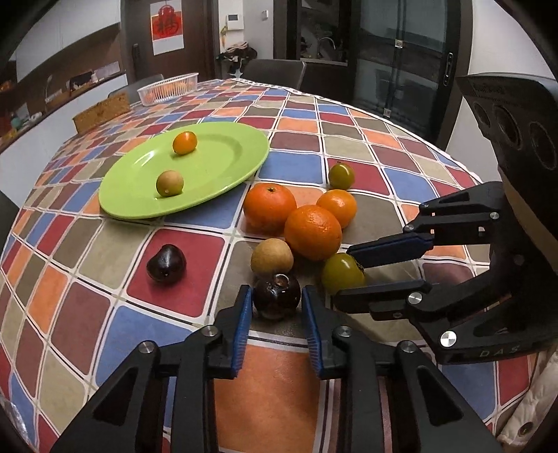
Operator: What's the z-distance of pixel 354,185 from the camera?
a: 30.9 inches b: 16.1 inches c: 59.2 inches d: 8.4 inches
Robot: d
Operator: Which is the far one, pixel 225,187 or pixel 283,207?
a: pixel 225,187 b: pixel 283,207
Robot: a
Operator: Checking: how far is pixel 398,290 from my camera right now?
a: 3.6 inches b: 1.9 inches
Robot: a
